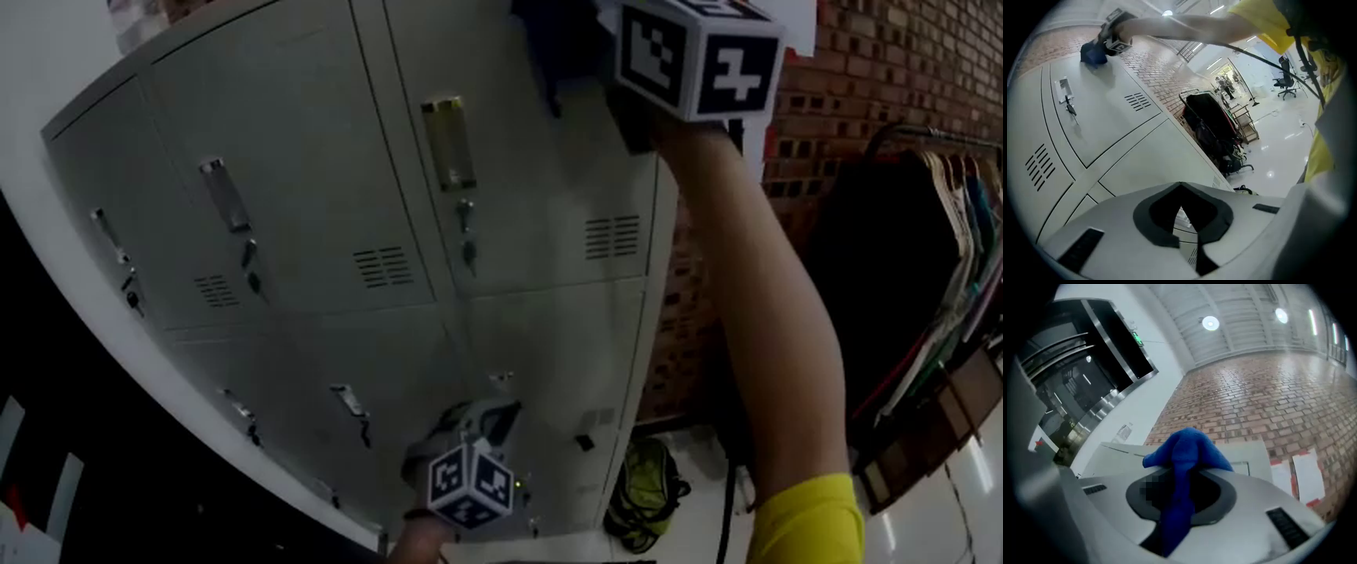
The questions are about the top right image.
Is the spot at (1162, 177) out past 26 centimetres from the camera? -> no
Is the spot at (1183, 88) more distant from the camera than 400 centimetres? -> no
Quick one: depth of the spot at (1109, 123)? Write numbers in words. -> fifteen centimetres
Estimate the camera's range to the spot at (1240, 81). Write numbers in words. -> two hundred sixty-eight centimetres
